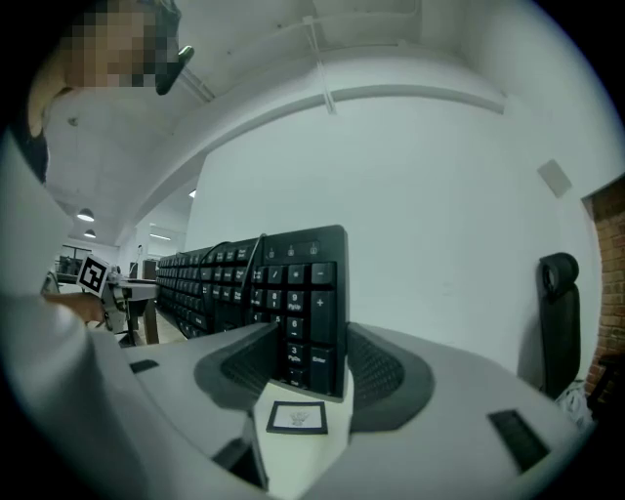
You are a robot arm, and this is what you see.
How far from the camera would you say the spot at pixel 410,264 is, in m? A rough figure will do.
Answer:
0.45 m.
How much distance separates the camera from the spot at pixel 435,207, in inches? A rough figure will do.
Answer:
18 in.
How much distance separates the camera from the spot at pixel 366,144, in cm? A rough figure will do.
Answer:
56 cm.
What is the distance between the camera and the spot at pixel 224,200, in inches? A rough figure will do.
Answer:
29 in.
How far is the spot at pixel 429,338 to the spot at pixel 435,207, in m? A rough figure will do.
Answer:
0.47 m.
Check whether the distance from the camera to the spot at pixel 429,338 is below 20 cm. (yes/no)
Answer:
No.
